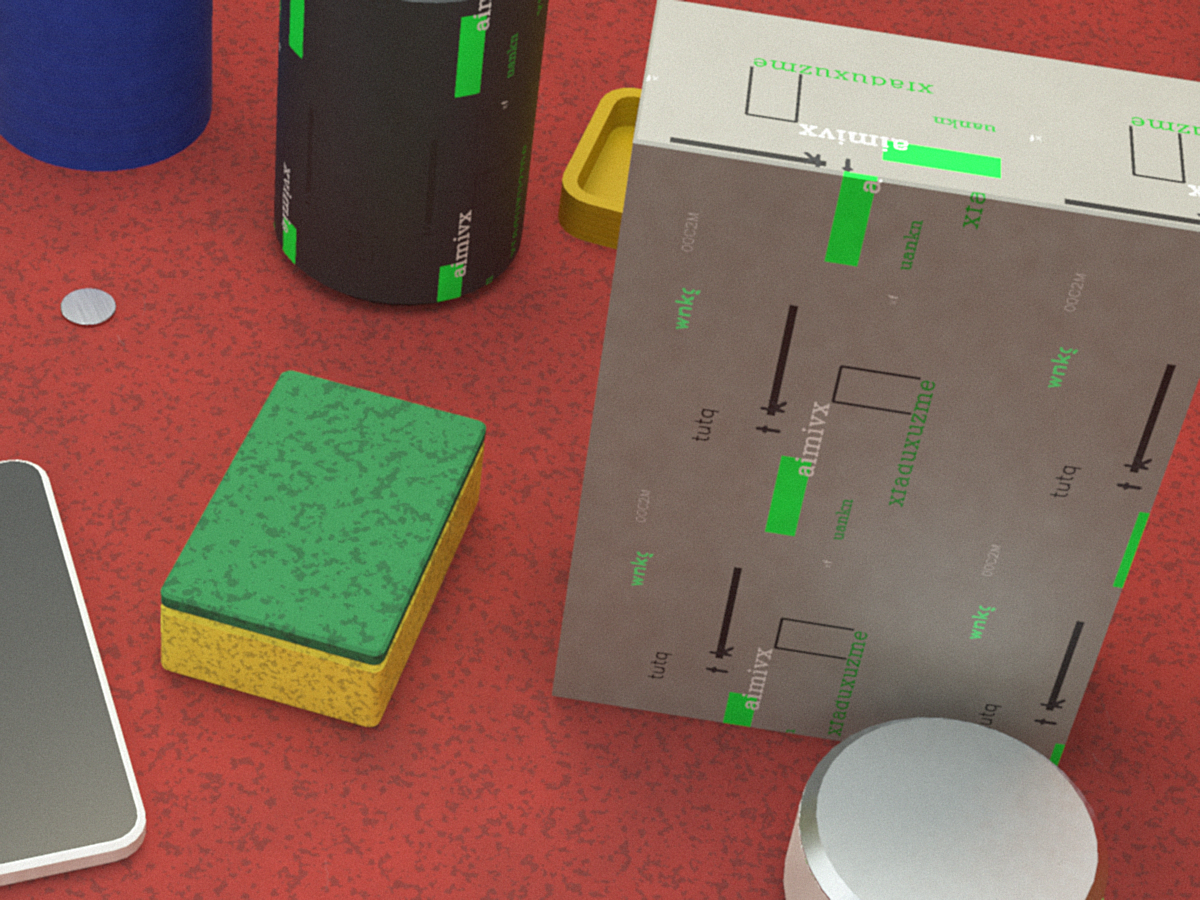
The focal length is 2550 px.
What's the front-to-back distance from the sponge at pixel 323,548 to the spot at pixel 325,267, relative to the camera? -> 12.2 cm
Can you tell how far the spot at pixel 693,413 is from the camera? -> 67.2 cm
Which one is farther, camera-wise: the coin at pixel 88,308 or the spot at pixel 779,643? -> the coin at pixel 88,308
Give the depth of the spot at pixel 1163,68 relative to the camera. -> 103.1 cm
How far away does the spot at pixel 71,44 sit from the point where this was shot? -> 87.1 cm
So how far is the coin at pixel 88,308 from the sponge at pixel 323,548? -> 16.2 cm
